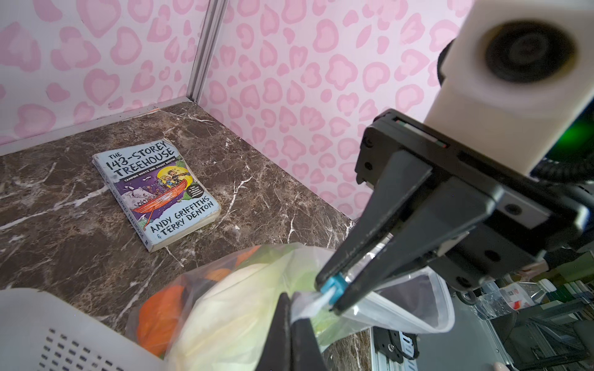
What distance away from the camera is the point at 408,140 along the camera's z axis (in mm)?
116

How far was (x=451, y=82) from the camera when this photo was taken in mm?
82

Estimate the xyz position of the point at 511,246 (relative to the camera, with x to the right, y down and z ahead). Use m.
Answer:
(0.110, 0.028, 0.102)

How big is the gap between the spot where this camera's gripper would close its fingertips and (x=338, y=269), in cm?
2.8

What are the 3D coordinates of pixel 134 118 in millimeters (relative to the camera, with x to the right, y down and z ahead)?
(-364, -147, 489)

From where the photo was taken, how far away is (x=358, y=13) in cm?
51.9

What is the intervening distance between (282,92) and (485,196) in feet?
2.08

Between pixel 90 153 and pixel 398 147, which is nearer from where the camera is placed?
pixel 398 147

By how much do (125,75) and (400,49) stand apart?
2.172 ft

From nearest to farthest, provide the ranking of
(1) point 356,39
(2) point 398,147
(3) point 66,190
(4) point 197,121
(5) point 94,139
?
1. (2) point 398,147
2. (3) point 66,190
3. (5) point 94,139
4. (1) point 356,39
5. (4) point 197,121

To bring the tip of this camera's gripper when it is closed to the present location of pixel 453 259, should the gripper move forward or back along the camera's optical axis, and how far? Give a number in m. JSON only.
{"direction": "forward", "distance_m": 0.030}

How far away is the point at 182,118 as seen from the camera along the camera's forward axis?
58.3cm

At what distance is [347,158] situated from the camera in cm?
70.2

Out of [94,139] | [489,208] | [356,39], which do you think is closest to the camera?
[489,208]

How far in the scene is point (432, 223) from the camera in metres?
0.10

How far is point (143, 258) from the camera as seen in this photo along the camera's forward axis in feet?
1.05

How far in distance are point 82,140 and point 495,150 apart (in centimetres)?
57.1

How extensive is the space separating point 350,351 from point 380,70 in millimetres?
629

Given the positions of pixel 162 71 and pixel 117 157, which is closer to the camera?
pixel 117 157

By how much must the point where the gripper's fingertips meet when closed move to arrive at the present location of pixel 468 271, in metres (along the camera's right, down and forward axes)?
(0.105, -0.004, 0.026)

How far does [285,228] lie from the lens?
52.2 centimetres

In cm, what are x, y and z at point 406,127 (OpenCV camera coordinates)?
(6.9, -3.2, 12.3)

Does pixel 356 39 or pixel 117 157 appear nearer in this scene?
pixel 117 157

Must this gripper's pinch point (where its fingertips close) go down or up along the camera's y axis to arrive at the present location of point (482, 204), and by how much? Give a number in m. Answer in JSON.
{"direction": "up", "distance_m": 0.043}

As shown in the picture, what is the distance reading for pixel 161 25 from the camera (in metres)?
0.47

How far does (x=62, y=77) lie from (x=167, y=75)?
0.25 m

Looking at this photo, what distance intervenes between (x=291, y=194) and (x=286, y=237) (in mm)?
153
